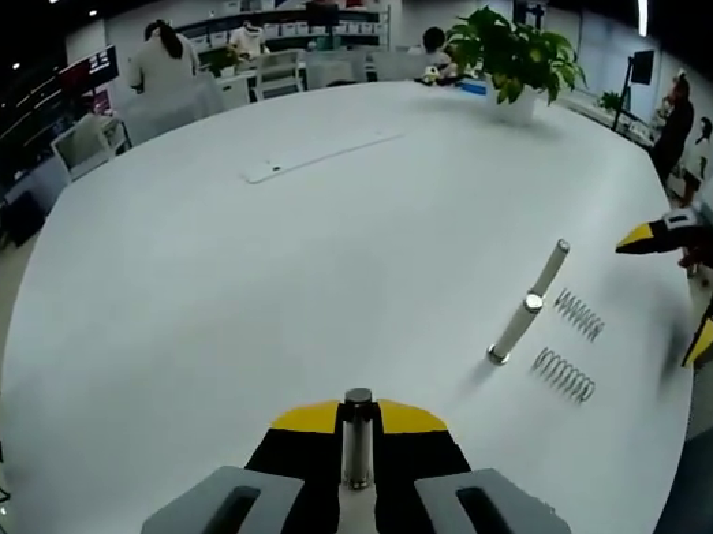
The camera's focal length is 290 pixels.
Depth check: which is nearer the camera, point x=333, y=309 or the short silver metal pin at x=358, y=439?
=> the short silver metal pin at x=358, y=439
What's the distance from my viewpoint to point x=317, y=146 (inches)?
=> 17.9 inches
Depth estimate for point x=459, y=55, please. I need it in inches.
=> 23.6 inches
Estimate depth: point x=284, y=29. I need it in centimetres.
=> 369.6 centimetres
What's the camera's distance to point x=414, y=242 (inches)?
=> 10.6 inches
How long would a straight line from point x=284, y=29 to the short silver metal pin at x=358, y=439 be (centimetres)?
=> 571.0 centimetres
